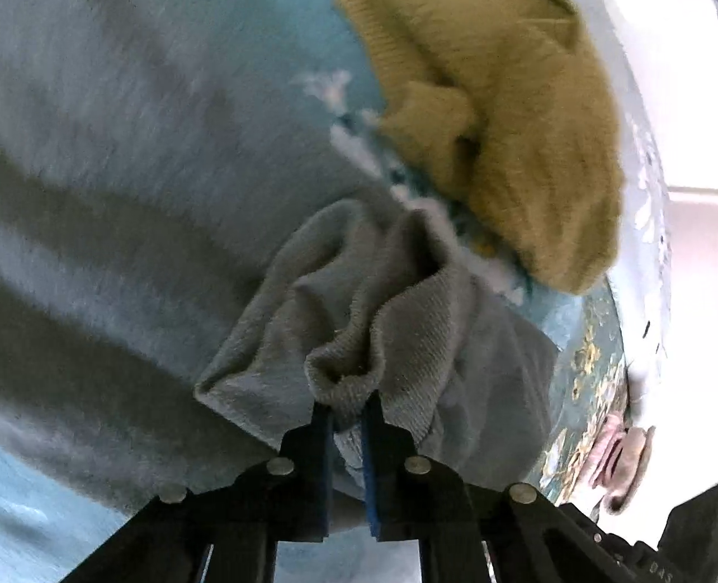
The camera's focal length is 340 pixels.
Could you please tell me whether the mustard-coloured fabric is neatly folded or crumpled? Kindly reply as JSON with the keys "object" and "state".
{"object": "mustard-coloured fabric", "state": "crumpled"}
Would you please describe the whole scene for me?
A black two-fingered gripper reaches in from the bottom of the view over a bunched piece of grey fabric. A larger spread of grey fabric lies to the left, and a mustard-coloured fabric item sits at the upper right. Beneath them is a blue, floral-patterned surface, with something pink and soft-looking near the right edge.
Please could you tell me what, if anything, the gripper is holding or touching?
A bunched grey piece of fabric
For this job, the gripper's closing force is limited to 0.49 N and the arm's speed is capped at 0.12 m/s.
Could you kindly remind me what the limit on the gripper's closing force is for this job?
The gripper's closing force is limited to 0.49 N.
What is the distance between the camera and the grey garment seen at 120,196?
0.123 m
